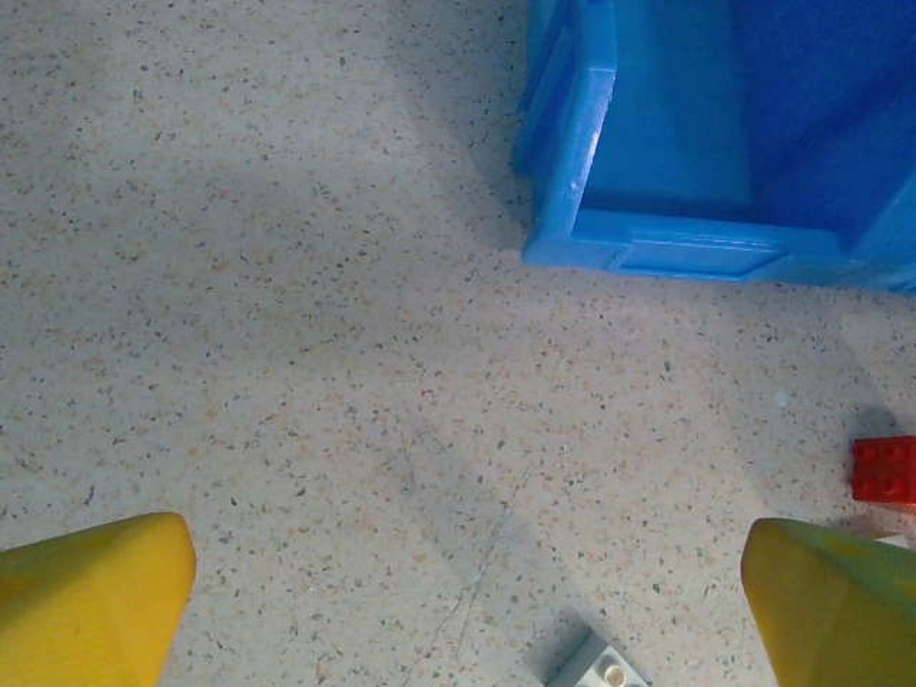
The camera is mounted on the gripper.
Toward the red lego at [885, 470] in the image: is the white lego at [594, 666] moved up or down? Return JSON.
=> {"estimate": "up"}
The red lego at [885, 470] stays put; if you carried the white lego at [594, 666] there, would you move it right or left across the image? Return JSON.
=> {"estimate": "right"}
